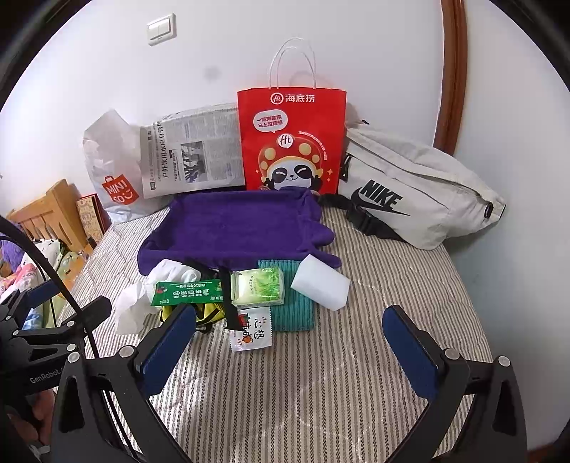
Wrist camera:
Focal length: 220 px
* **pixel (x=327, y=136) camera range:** 17.0 in
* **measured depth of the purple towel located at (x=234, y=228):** 18.4 in
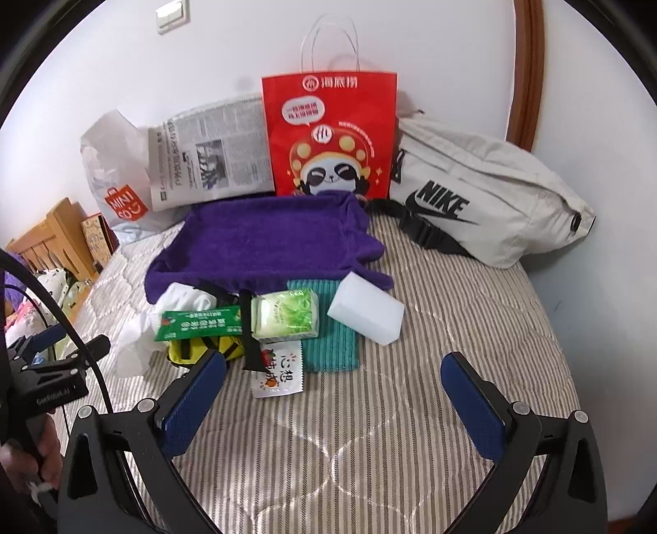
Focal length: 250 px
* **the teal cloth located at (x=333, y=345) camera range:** 10.9 in
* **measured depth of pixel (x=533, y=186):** 10.5 in
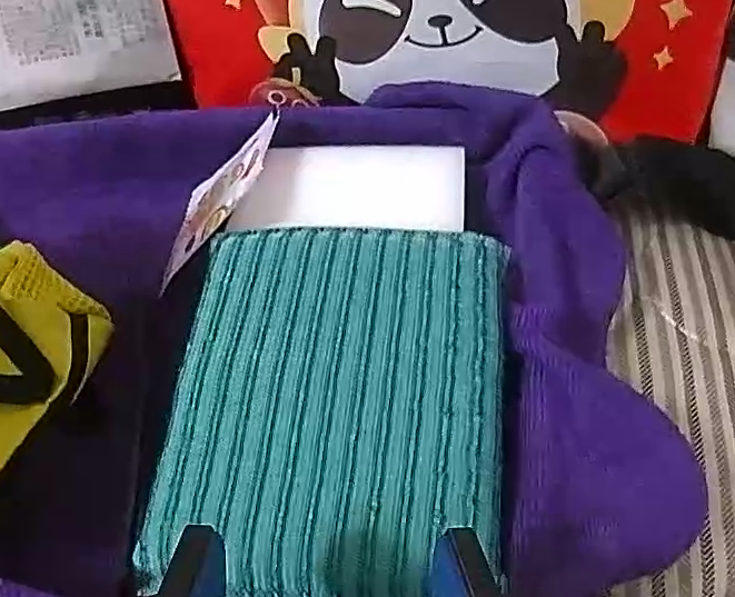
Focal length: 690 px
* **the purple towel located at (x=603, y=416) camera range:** 6.4 in
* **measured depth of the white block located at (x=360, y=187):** 9.3 in
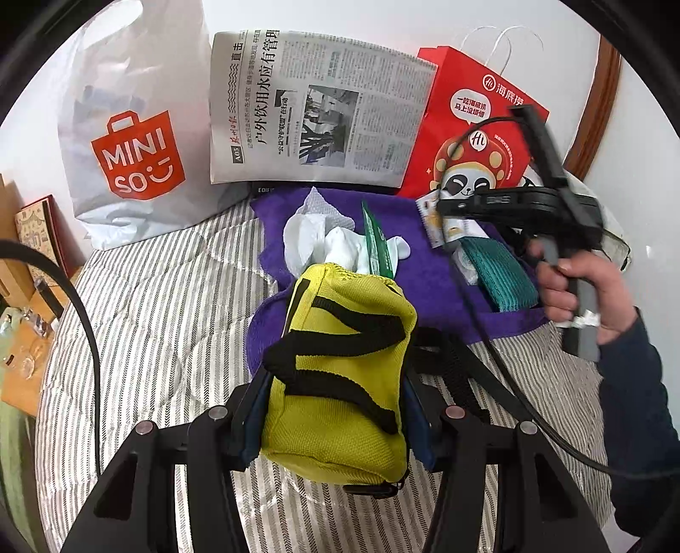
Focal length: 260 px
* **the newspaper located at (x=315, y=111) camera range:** 9.9 in
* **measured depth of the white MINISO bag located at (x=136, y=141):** 5.8 in
